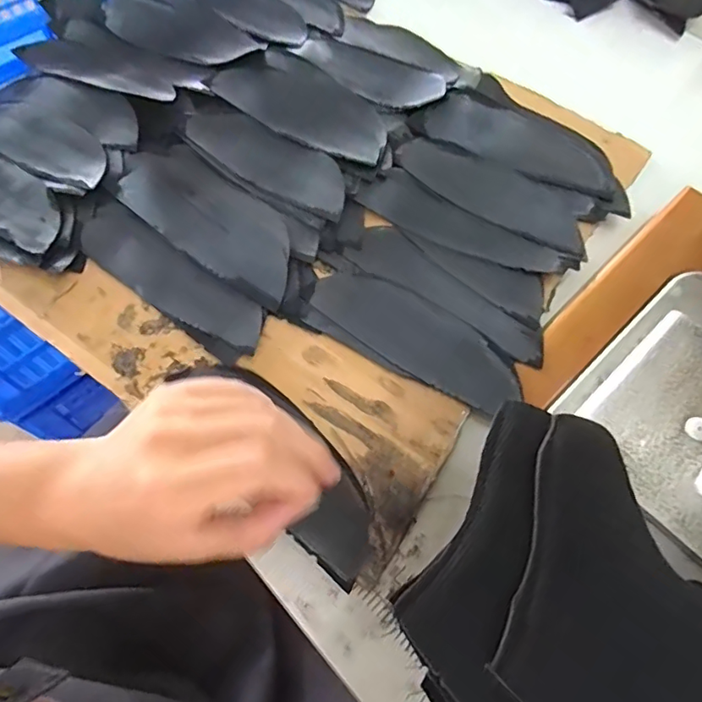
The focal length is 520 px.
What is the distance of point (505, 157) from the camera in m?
0.361

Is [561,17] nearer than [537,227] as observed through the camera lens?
No

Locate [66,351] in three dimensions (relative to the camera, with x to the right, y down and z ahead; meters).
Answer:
(-0.162, 0.000, 0.298)

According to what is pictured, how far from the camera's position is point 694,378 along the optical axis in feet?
0.899

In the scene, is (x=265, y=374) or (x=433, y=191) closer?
(x=265, y=374)

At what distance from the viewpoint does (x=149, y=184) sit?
1.117 feet

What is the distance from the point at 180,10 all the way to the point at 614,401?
41.7 centimetres

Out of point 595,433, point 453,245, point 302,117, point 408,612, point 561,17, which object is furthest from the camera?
point 561,17

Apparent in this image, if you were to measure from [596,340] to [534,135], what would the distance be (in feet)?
0.516

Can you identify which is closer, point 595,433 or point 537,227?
point 595,433

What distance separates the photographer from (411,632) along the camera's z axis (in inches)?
7.83

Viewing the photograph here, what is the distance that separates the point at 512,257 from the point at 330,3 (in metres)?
0.287

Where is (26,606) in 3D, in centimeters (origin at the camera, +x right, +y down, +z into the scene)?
(-23.6, 18.6, 38.0)

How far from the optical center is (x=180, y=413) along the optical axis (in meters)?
0.218

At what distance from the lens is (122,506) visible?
200 mm

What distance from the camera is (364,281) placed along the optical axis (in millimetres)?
324

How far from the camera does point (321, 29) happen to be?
420 millimetres

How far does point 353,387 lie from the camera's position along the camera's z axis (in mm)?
292

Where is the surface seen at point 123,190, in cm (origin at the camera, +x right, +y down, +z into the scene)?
(-14.6, -10.3, 33.5)

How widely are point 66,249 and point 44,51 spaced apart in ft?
0.651

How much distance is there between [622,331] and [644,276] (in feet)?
0.132

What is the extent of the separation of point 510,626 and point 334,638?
8.9cm

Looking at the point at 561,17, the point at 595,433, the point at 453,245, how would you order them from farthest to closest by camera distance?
the point at 561,17 > the point at 453,245 > the point at 595,433
